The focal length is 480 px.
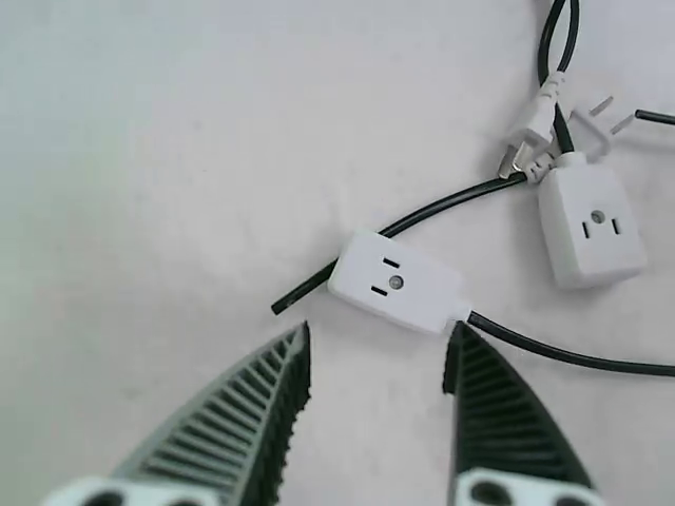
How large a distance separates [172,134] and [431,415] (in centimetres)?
15.8

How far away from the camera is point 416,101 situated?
0.664 feet

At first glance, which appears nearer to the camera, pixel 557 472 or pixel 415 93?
pixel 557 472

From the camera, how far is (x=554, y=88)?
19.6 centimetres

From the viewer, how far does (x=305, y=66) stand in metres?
0.210

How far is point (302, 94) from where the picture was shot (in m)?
0.209

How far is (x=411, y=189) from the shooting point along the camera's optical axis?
0.650 ft

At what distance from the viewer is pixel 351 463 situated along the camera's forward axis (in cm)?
17.8

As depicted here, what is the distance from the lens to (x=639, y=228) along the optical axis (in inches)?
7.41

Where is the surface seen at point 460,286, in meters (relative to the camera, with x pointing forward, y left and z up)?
(0.176, -0.049, -0.014)

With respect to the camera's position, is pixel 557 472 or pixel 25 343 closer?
pixel 557 472

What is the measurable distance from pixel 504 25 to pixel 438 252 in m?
0.102

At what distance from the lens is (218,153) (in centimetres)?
20.7

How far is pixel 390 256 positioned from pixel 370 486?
84 millimetres

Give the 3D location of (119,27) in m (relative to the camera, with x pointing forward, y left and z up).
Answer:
(0.217, 0.094, 0.099)

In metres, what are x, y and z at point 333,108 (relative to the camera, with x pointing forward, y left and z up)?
(0.206, -0.003, 0.060)

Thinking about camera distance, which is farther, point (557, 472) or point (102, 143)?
point (102, 143)

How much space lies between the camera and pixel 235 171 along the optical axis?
20.5cm

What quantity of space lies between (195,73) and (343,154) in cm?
7.6

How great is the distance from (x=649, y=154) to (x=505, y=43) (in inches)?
2.88

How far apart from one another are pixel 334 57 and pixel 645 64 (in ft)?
0.425
